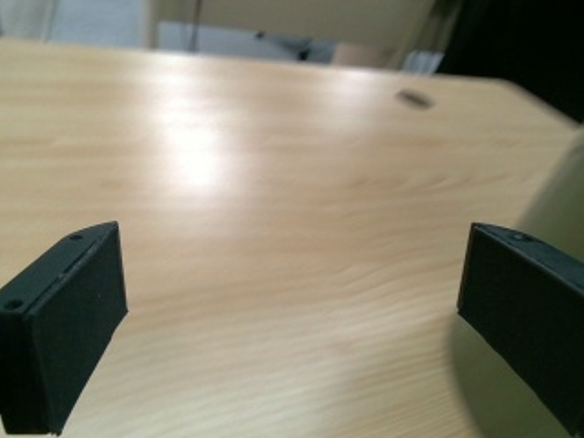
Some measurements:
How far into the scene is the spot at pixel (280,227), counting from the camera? Approximately 10.9 inches
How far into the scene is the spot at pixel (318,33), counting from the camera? Approximately 66.7 inches
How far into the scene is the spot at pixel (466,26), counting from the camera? Approximately 60.6 inches
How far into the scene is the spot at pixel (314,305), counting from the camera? Approximately 9.3 inches
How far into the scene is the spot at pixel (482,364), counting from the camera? Approximately 8.4 inches
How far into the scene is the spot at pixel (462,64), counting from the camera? Approximately 62.9 inches
